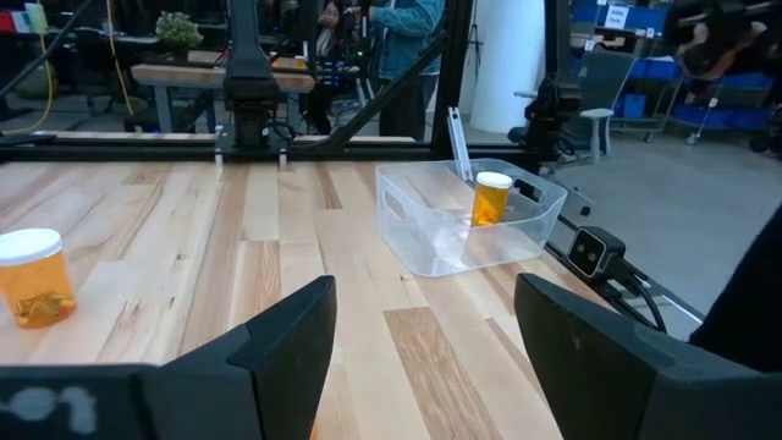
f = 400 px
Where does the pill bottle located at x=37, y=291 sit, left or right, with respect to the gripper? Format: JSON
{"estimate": "left"}
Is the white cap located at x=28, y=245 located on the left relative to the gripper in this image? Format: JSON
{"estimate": true}
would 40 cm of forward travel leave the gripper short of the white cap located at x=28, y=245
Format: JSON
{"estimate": false}
